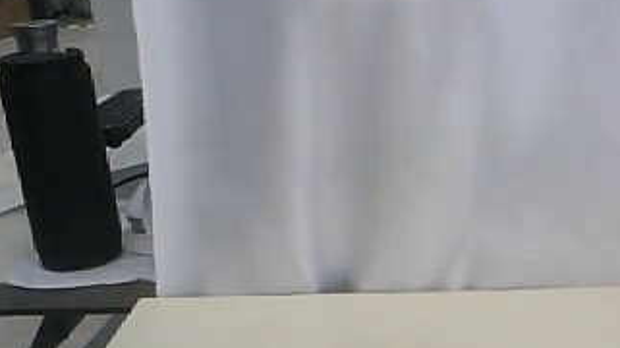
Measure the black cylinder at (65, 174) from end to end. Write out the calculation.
True size ~ 17.7 cm
Endpoints: (39, 54), (85, 267)
Apparent size = sqrt((85 - 39)**2 + (267 - 54)**2) = 218 px
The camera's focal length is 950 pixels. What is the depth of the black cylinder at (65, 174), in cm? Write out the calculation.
Depth = focal length * true size / apparent size = 950 * 17.7 / 218 = 77.1 cm
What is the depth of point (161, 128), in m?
0.669
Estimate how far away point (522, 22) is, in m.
0.630
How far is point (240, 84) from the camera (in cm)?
65.4
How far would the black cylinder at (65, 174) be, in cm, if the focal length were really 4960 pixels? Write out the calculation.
Depth = focal length * true size / apparent size = 4960 * 17.7 / 218 = 402.7 cm
